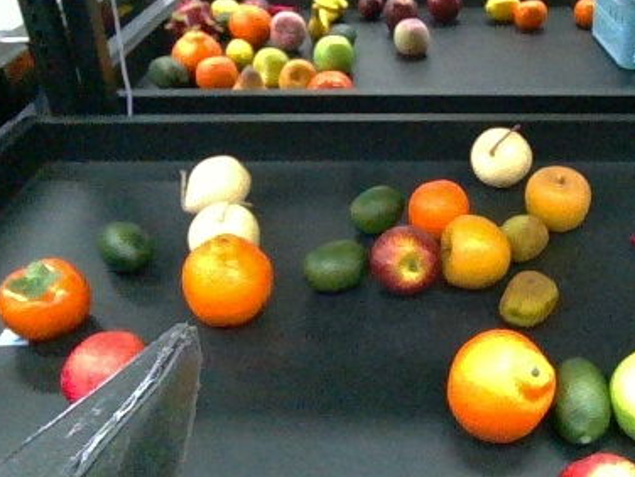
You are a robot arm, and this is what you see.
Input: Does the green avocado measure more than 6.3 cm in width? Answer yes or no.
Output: No
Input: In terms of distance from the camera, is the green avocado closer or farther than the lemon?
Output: closer
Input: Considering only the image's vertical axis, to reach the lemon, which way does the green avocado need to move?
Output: up
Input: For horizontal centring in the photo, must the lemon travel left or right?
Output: left
